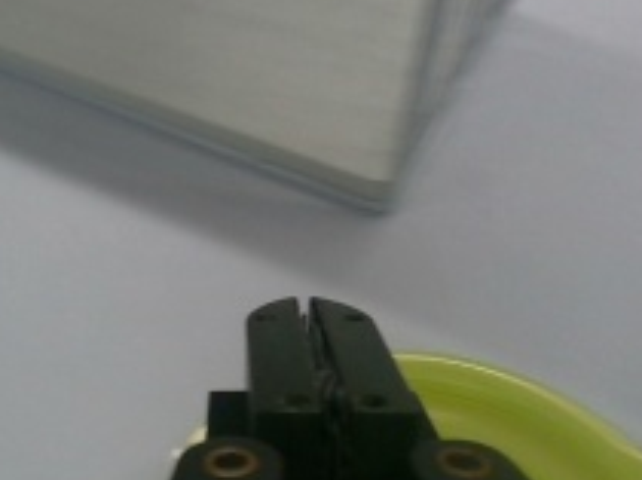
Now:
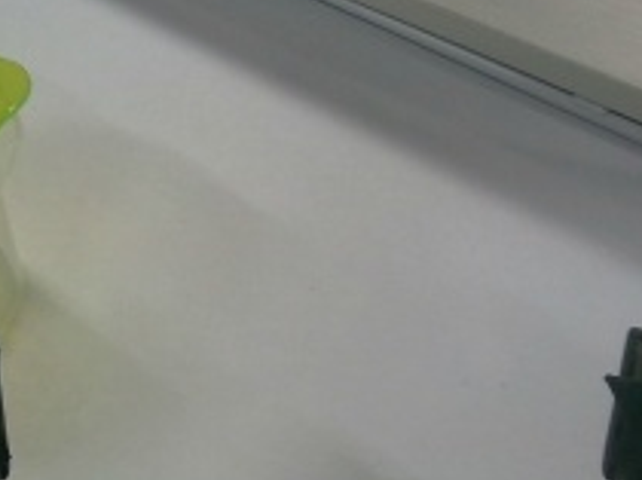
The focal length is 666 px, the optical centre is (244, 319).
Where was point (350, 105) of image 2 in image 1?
[88, 174]
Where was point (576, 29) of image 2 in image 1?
[237, 105]
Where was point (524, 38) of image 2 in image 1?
[201, 115]
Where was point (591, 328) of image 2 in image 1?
[248, 312]
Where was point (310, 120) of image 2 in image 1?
[59, 189]
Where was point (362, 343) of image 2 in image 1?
[93, 344]
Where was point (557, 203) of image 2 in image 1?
[231, 229]
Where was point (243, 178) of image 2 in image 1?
[8, 238]
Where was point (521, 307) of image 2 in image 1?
[202, 304]
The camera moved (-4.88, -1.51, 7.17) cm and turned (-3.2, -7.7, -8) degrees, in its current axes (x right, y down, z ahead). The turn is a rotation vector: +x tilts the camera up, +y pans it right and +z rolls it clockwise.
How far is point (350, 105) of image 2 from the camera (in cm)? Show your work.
Same point in image 1: (88, 174)
Lens distortion: small
Corrected for the turn = (88, 174) rotated by (3.2, 7.7, 8) degrees = (202, 124)
Disparity in x = 202 − 350 = -148 px
Pixels from centre = 202 − 244 = -42 px
Depth = (focal length × move right − pixels from centre × move ahead) ÷ disparity = (666 × (-4.88) − (-42) × 7.17) ÷ (-148) = (-3250.08 − (-301.14)) ÷ (-148) = -2948.94 ÷ (-148) = 19.9 cm
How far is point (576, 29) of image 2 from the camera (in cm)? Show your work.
Same point in image 1: (237, 105)
Lens distortion: small
Corrected for the turn = (237, 105) rotated by (3.2, 7.7, 8) degrees = (361, 68)
Disparity in x = 361 − 576 = -215 px
Pixels from centre = 361 − 244 = 117 px
Depth = (focal length × move right − pixels from centre × move ahead) ÷ disparity = (666 × (-4.88) − 117 × 7.17) ÷ (-215) = (-3250.08 − 838.89) ÷ (-215) = -4088.97 ÷ (-215) = 19.0 cm
